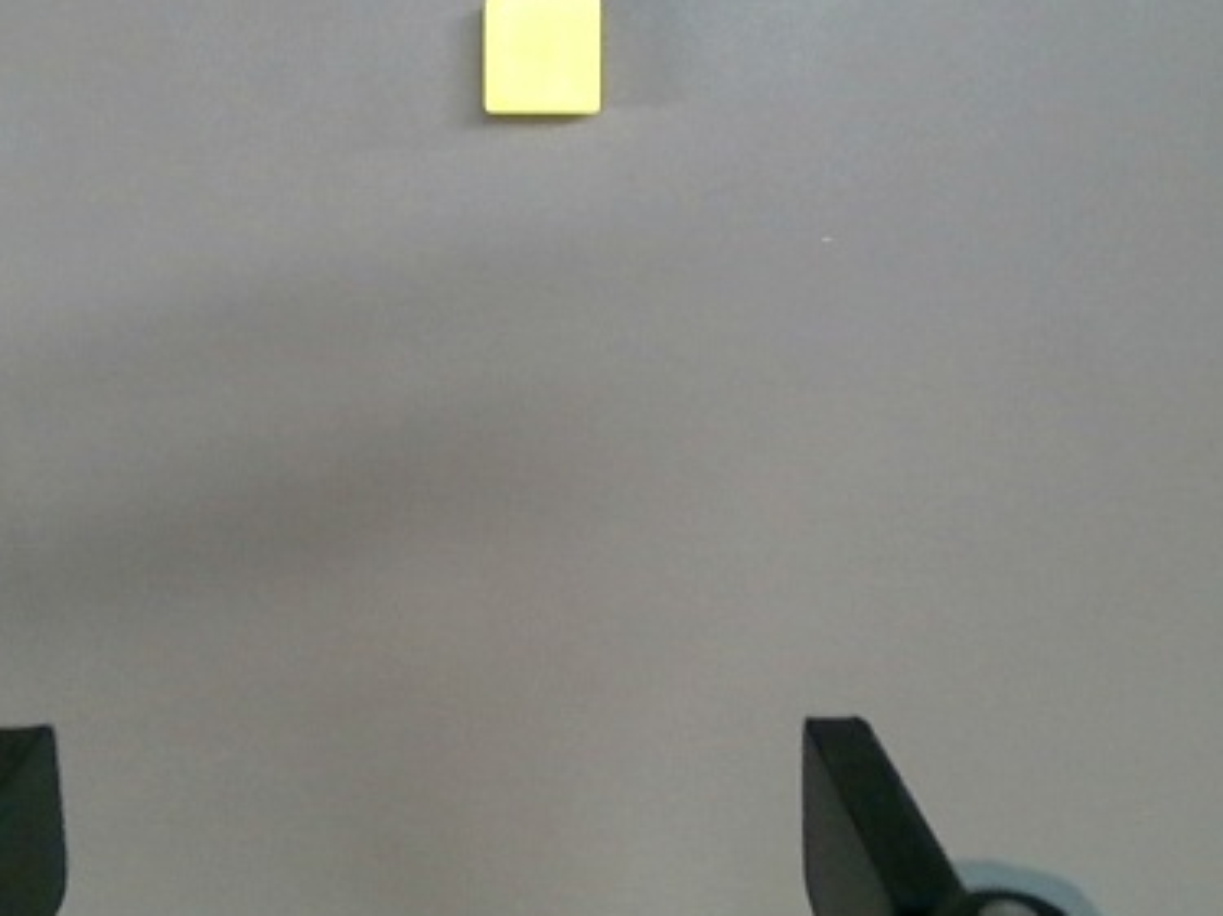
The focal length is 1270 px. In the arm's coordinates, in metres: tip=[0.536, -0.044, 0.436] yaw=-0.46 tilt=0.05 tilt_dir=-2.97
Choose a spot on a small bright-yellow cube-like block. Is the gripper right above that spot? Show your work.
Small bright-yellow cube-like block: at (543, 66)
Going straight down, the gripper lands at: (525, 274)
Gap right in the image: about 0.009 m
Gap up in the image: about 0.096 m
Image right, in the arm's axes = (cos(yaw), sin(yaw)) = (cos(-0.46), sin(-0.46)) = (0.896, -0.444)
Image up, in the arm's axes = (-sin(yaw), cos(yaw)) = (0.444, 0.896)
Move = gap right * image right + gap up * image up = 0.009 * (0.896, -0.444) + 0.096 * (0.444, 0.896) = (0.051, 0.082) m
New position = tip + move = (0.536, -0.044) + (0.051, 0.082) = (0.587, 0.038) m
Length of the move = sqrt(0.051^2 + 0.082^2) = 0.097 m
Lined up (within 0.02 m)? 0.097 >= 0.02, so no
